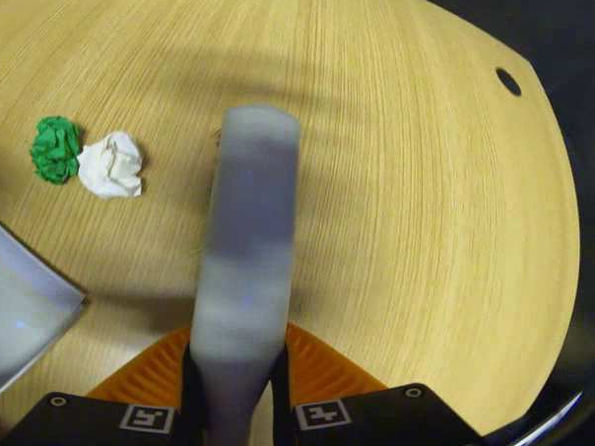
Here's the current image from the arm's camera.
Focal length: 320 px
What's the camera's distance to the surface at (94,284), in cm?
Approx. 15.5 centimetres.
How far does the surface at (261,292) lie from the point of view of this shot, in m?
Approx. 0.114 metres.
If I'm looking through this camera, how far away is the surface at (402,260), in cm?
Approx. 21.8 centimetres.
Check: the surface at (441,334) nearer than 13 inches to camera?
Yes.
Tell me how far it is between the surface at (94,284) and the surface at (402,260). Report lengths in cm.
Approx. 20.3 centimetres.
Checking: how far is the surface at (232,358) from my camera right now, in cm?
Approx. 10.8 centimetres.
